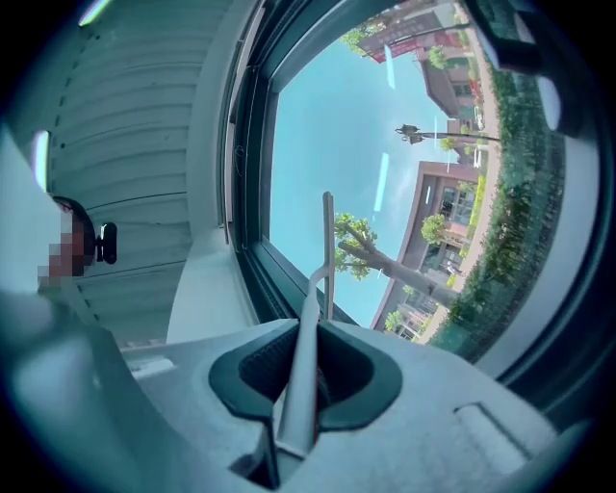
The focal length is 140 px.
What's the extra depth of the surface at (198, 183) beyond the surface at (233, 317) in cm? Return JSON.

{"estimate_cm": 64.4}

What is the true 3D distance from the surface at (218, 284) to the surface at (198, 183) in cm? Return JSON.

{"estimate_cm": 104.1}

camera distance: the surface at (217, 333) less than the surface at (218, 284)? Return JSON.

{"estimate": true}

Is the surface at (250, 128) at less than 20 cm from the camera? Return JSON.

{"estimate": false}

